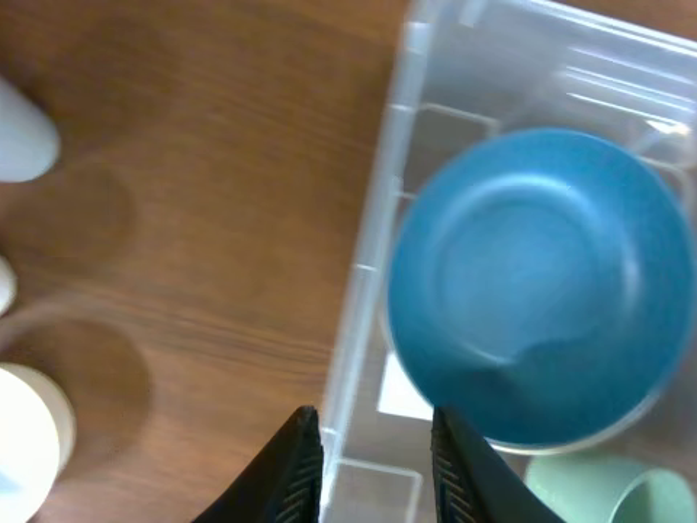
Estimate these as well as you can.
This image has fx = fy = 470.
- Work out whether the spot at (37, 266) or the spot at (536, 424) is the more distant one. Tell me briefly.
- Probably the spot at (37, 266).
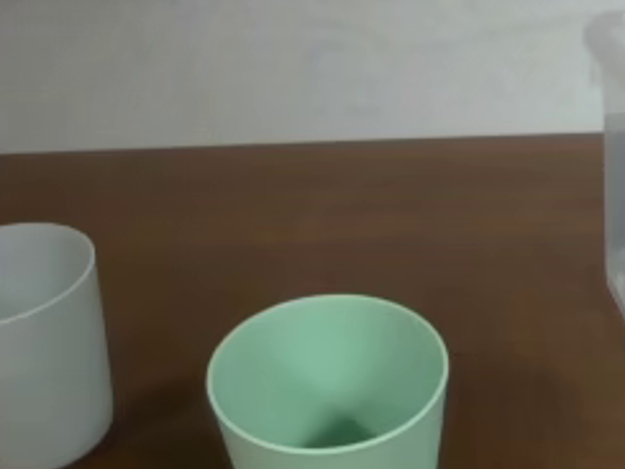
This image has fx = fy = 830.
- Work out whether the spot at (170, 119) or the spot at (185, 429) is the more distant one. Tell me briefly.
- Probably the spot at (170, 119).
